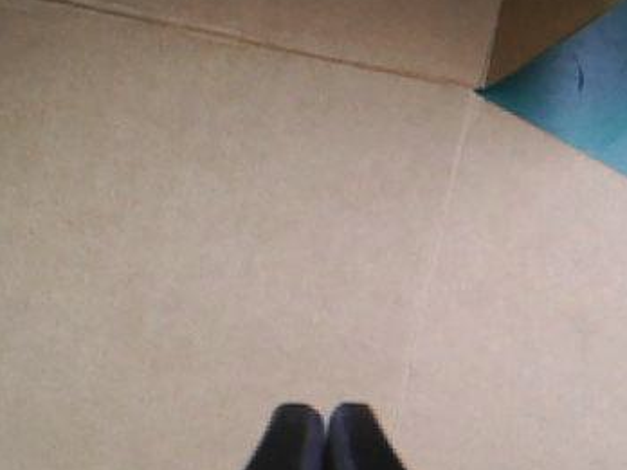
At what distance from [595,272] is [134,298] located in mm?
153

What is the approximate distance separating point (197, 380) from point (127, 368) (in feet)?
0.079

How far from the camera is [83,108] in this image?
314mm

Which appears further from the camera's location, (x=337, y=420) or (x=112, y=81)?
(x=112, y=81)

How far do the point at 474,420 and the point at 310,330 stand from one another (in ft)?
0.198

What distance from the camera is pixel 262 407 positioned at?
29.1 centimetres

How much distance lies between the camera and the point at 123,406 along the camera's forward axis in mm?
293

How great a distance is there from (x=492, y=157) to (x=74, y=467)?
172 mm

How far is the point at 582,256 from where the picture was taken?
0.967 feet

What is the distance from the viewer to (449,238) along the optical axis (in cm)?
29.9

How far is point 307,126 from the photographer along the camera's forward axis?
308 mm

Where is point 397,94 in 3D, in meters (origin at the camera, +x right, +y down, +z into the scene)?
(0.029, -0.049, 0.309)

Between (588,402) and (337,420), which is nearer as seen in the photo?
(337,420)

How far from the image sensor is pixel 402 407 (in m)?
0.289

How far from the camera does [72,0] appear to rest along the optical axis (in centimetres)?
32.2

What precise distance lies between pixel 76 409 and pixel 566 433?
6.25 inches

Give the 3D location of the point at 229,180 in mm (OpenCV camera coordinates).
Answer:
(-29, -19, 306)

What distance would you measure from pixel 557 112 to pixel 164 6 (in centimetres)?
14.3

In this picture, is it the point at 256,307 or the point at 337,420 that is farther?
the point at 256,307

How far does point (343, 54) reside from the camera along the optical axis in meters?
0.313

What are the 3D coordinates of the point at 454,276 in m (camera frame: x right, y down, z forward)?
(0.047, 0.014, 0.296)
